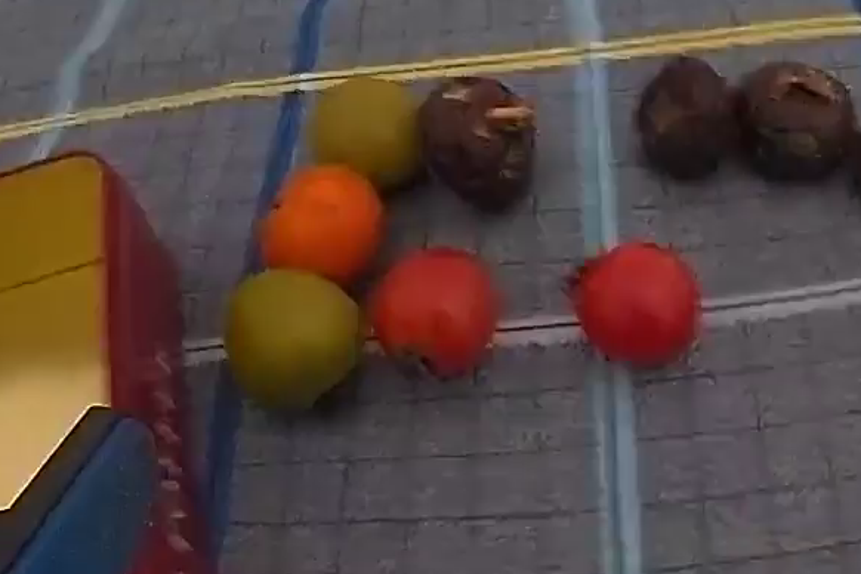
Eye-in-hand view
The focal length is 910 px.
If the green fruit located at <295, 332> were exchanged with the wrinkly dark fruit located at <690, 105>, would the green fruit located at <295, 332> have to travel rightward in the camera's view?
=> yes
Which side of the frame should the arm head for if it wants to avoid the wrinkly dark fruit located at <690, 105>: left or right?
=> left
